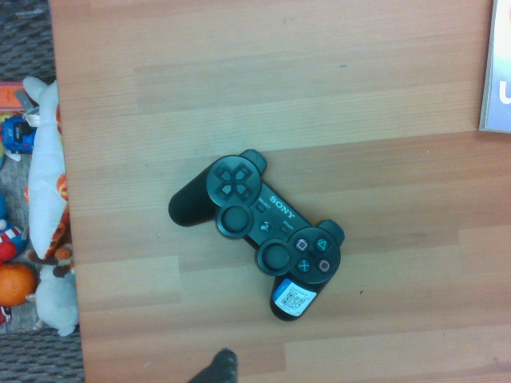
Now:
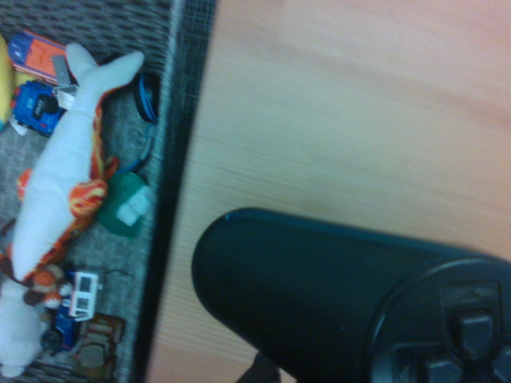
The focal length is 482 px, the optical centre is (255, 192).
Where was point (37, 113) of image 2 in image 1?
[17, 138]
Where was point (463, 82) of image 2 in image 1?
out of view
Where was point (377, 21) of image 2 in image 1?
out of view
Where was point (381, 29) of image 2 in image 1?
out of view
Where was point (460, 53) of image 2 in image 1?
out of view
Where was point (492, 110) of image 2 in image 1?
out of view
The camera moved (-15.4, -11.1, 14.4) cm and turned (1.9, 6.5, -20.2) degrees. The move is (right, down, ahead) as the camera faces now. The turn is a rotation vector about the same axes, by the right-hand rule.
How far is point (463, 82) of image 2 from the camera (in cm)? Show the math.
In image 1: out of view, so can't triangulate
Estimated depth ≈ 31.1 cm
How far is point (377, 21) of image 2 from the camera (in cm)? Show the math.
In image 1: out of view, so can't triangulate
Estimated depth ≈ 30.9 cm
